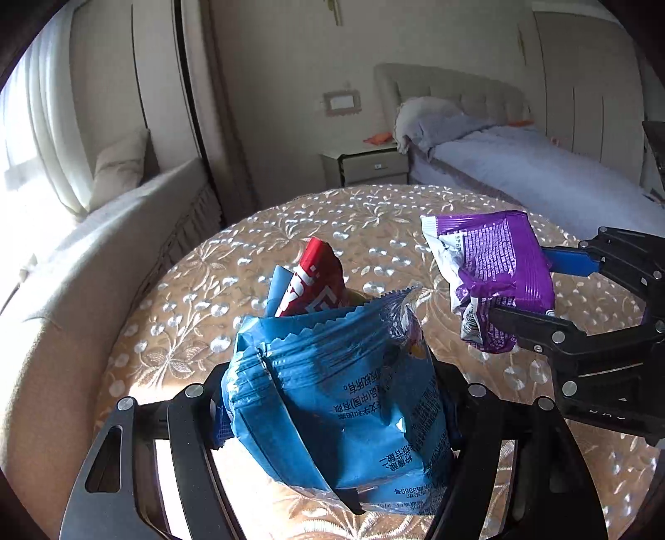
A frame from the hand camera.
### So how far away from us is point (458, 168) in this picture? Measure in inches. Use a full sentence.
In camera coordinates, point (458, 168) has a depth of 43.0 in.

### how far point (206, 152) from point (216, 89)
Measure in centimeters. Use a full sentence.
A straight line from point (206, 152) to point (216, 89) would be 35.9 cm long.

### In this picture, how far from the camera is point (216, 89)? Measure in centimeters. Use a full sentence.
Along the camera's viewing axis, point (216, 89) is 92.7 cm out.

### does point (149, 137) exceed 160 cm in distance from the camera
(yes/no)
No

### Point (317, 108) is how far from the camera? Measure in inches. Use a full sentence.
Point (317, 108) lies at roughly 56.8 in from the camera.

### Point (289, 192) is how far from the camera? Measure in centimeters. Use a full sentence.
Point (289, 192) lies at roughly 171.7 cm from the camera.

